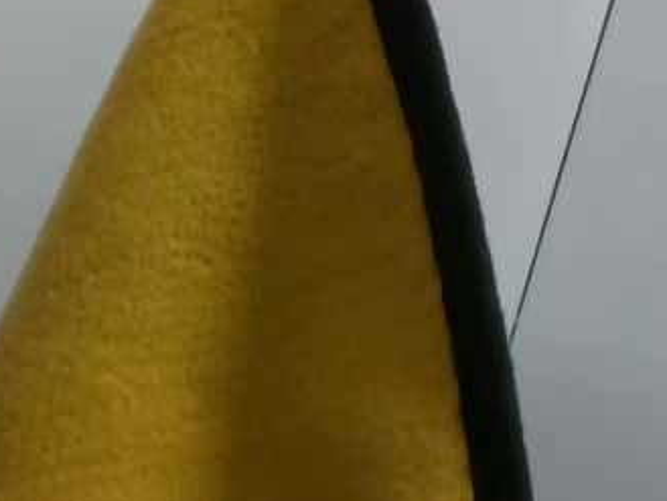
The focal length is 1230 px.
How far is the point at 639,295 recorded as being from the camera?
0.889 m

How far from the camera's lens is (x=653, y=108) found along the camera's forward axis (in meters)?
0.928

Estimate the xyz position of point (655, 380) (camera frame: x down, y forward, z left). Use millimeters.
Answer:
(90, 868, -221)

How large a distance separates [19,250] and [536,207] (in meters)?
0.437

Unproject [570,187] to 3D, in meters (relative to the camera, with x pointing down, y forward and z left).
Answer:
(-0.045, 0.927, -0.173)

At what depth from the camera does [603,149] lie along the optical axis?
36.59 inches

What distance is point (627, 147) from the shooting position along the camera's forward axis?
36.41 inches

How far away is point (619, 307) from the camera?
89.0 centimetres

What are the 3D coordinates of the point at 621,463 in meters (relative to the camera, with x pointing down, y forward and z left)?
(0.147, 0.857, -0.197)

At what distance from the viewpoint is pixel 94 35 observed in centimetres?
63.5

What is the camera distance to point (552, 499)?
862 millimetres

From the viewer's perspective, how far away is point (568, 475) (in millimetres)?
865

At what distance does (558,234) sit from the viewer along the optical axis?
0.919m
